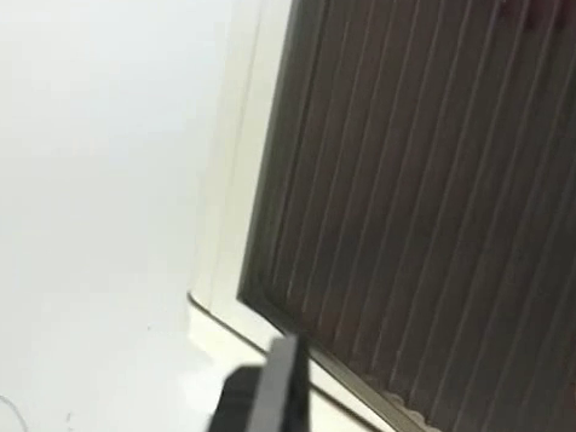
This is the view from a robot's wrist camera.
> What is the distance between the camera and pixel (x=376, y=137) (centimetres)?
about 33.9 cm
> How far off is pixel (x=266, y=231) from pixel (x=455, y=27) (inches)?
about 4.9 in
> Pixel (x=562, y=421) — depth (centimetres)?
about 28.7 cm
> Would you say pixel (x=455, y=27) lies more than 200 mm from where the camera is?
yes
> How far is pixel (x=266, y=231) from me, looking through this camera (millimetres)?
about 386 mm
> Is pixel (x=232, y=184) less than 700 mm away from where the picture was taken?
yes
